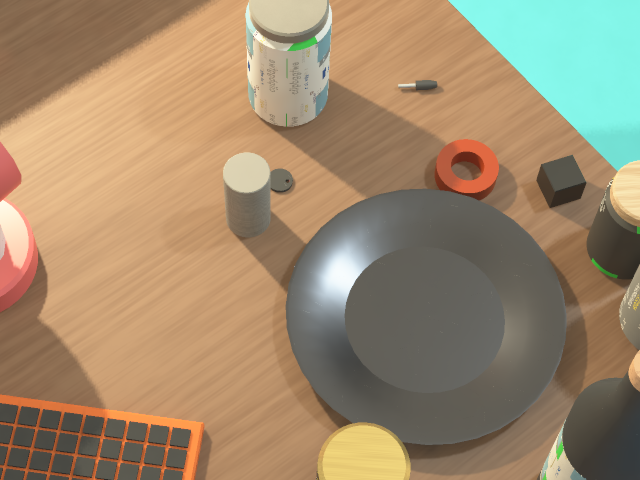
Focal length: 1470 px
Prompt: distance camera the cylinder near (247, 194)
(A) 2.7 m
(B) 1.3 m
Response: B

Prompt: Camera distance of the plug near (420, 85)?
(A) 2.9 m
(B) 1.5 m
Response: B

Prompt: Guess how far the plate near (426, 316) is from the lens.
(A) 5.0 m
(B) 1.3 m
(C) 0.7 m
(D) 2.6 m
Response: B

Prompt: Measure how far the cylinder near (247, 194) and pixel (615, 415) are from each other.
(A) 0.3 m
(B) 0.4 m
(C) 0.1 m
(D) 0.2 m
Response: B

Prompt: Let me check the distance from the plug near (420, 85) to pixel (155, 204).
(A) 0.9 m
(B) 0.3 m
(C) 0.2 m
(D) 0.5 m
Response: B

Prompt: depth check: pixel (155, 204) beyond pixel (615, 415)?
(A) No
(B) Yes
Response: B

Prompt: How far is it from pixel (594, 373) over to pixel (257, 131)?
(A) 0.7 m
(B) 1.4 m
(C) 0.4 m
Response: C

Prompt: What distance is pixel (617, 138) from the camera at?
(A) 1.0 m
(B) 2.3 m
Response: B

